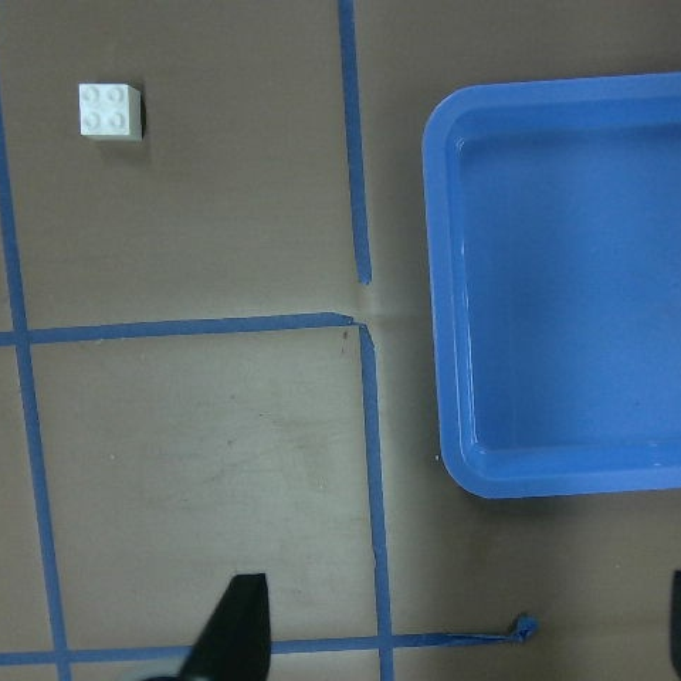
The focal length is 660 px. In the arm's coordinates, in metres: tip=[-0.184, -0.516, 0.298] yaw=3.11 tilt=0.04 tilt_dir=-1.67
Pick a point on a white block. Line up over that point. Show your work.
White block: at (108, 105)
Where the gripper would land: (443, 403)
Gap right in the image ≈ -0.208 m
Gap up in the image ≈ 0.193 m
Image right, in the arm's axes = (cos(yaw), sin(yaw)) = (cos(3.11), sin(3.11)) = (-1.000, 0.032)
Image up, in the arm's axes = (-sin(yaw), cos(yaw)) = (-0.032, -1.000)
Move = gap right × image right + gap up × image up = -0.208 × (-1.000, 0.032) + 0.193 × (-0.032, -1.000) = (0.202, -0.200) m
New position = tip + move = (-0.184, -0.516) + (0.202, -0.200) = (0.018, -0.716) m
Length of the move = √(0.202² + (-0.200)²) = 0.284 m
Lined up to begin with (within 0.02 m)? 0.284 ≥ 0.02, so no
